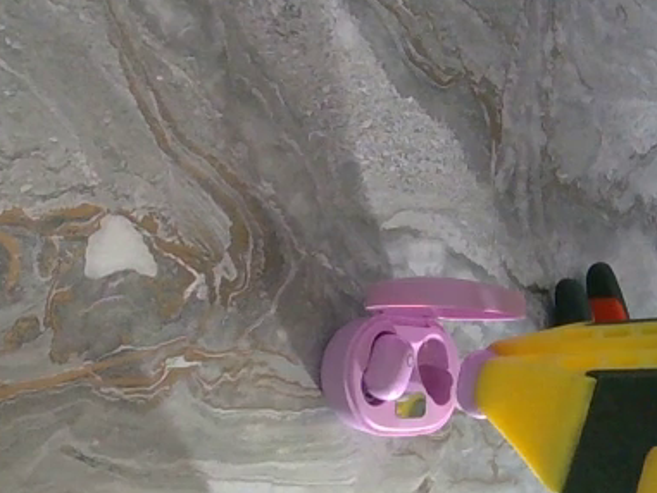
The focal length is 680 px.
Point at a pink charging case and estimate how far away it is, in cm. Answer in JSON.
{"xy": [390, 373], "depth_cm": 21.7}
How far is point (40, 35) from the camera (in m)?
0.180
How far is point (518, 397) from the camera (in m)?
0.191
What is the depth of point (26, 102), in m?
0.176
